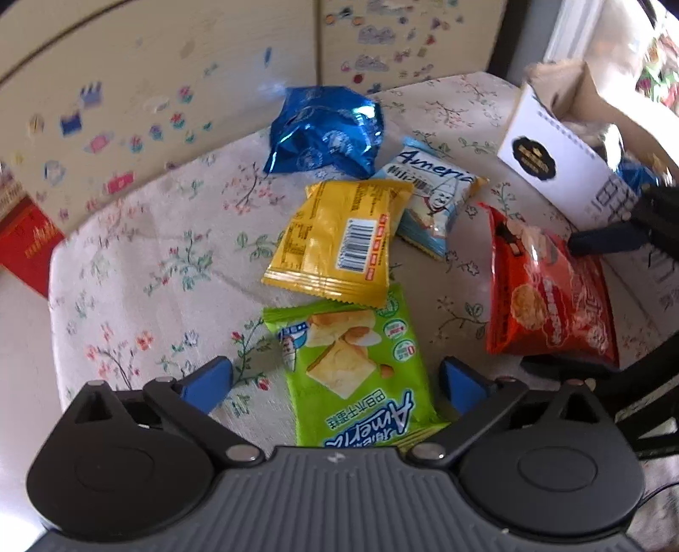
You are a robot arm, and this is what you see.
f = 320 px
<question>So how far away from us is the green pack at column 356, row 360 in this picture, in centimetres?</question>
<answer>13.7 cm</answer>
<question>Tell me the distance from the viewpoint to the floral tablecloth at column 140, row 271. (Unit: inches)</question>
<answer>7.0 in</answer>
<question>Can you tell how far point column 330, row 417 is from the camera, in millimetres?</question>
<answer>124 mm</answer>
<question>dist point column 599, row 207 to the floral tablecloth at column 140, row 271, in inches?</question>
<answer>12.6 in</answer>
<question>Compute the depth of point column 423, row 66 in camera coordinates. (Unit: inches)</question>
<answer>11.0 in</answer>
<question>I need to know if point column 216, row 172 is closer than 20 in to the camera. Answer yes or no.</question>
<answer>yes</answer>
